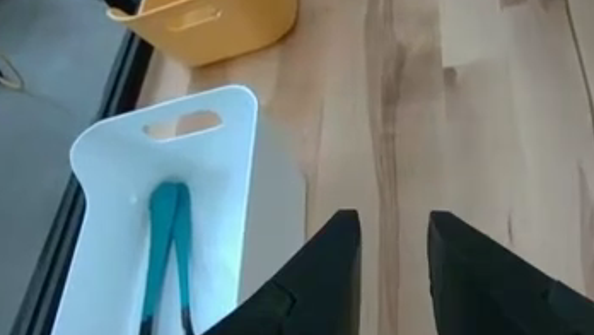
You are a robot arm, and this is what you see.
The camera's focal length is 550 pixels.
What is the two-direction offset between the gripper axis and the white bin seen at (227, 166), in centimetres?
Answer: Left by 9.2 cm, down by 9.5 cm
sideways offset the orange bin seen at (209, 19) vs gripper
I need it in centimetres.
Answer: Left by 11.4 cm
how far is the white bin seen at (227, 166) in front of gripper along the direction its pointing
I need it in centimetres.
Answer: About 25.7 cm
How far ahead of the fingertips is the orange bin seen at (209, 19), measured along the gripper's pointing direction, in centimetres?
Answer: About 32.8 cm
